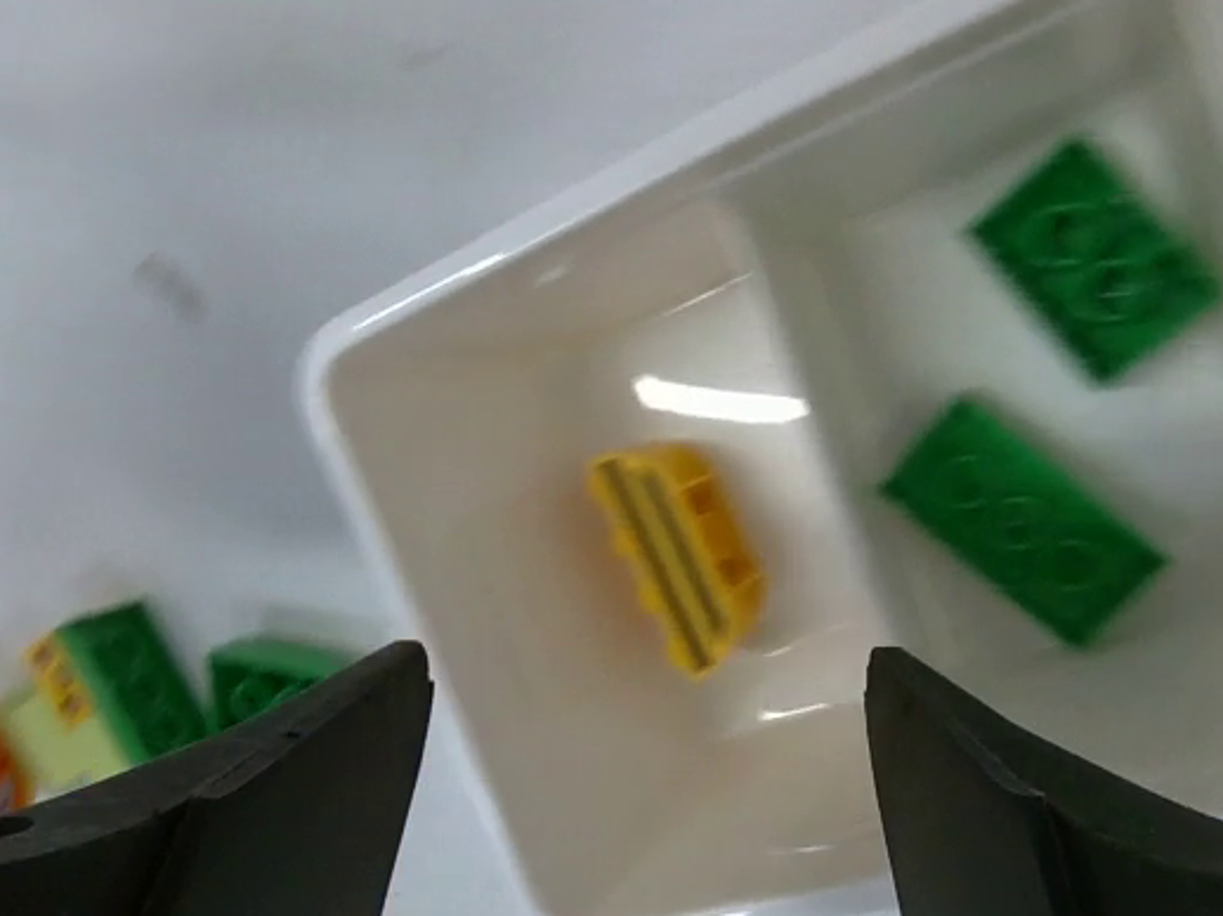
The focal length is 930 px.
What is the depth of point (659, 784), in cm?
24.2
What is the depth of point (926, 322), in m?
0.24
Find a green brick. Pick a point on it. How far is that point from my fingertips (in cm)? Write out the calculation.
Where the fingertips would meet: at (643, 664), depth ≈ 14.9 cm
Green brick: at (976, 482), depth ≈ 22.9 cm
Ahead = object depth - fingertip depth = 22.9 - 14.9 = 8.0 cm
Right of the fingertips ≈ 7.9 cm
Down from the fingertips ≈ -3.5 cm
Distance = √(ahead² + right² + down²) = √(8.0² + 7.9² + (-3.5)²) = 11.8 cm
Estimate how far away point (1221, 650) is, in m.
0.23
